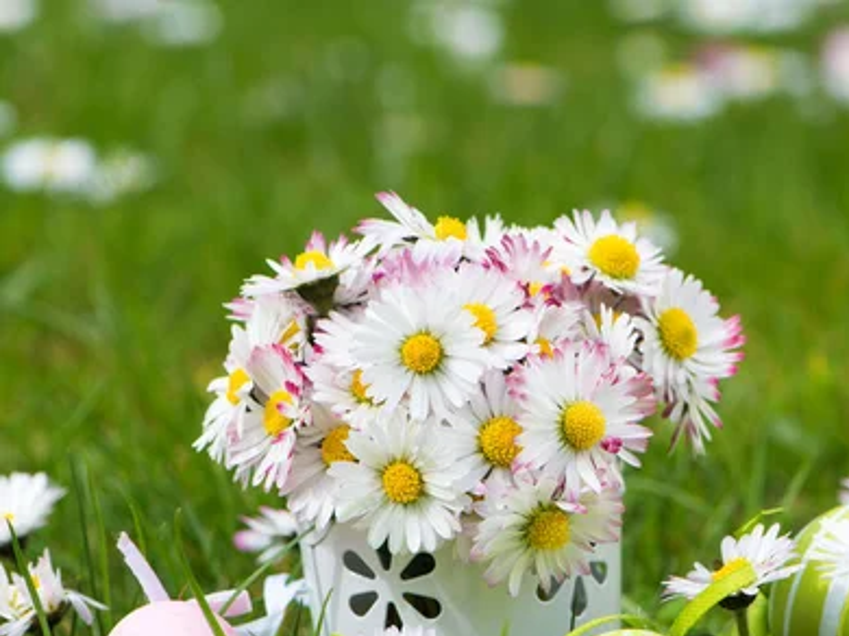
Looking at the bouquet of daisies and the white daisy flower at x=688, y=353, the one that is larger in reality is the bouquet of daisies.
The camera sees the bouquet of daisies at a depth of 40.2 cm.
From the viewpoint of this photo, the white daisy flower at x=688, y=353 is 42.7 cm away.
